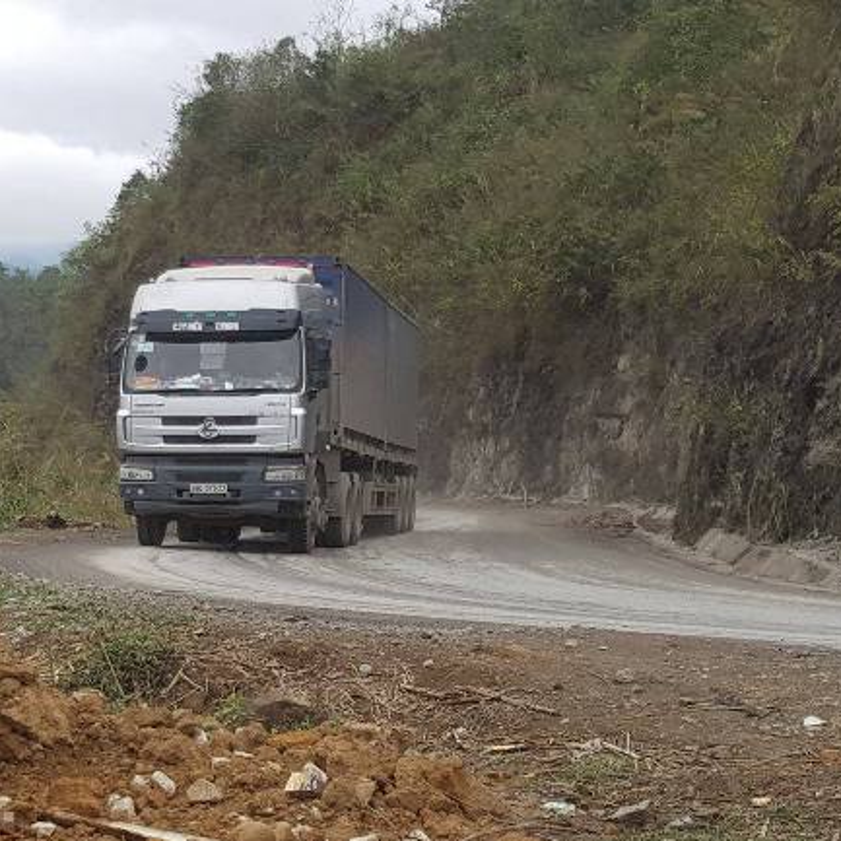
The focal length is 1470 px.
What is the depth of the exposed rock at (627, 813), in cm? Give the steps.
Opposite edges: (608, 819), (652, 807)
Real size ≈ 18.0 cm
Size in the image = √((652 - 608)² + (819 - 807)²) = 46 px
Distance = focal length · real size / size in the image = 1470 · 18.0 / 46 = 575.2 cm
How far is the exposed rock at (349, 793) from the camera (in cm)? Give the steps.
Opposite edges: (322, 794), (377, 791)
Real size ≈ 20.9 cm
Size in the image = √((377 - 322)² + (794 - 791)²) = 55 px
Distance = focal length · real size / size in the image = 1470 · 20.9 / 55 = 558.6 cm
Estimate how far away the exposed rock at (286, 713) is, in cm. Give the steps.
Opposite edges: (252, 716), (318, 709)
Real size ≈ 33.3 cm
Size in the image = √((318 - 252)² + (716 - 709)²) = 66 px
Distance = focal length · real size / size in the image = 1470 · 33.3 / 66 = 741.7 cm
